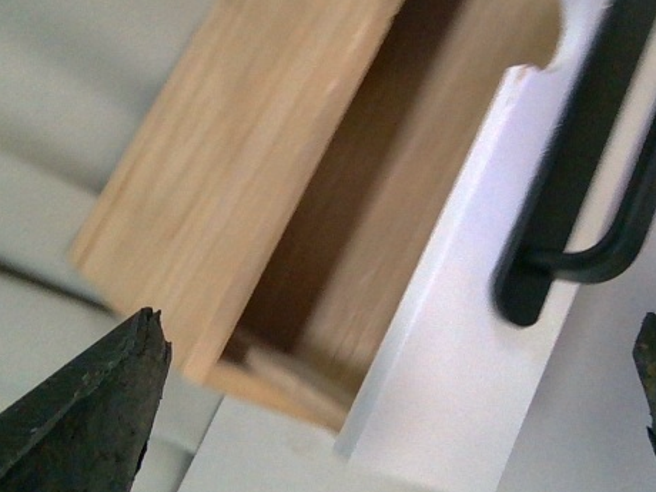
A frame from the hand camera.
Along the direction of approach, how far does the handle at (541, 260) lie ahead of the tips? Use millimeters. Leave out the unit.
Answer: 79
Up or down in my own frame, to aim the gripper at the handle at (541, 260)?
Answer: down
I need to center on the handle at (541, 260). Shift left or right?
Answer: right
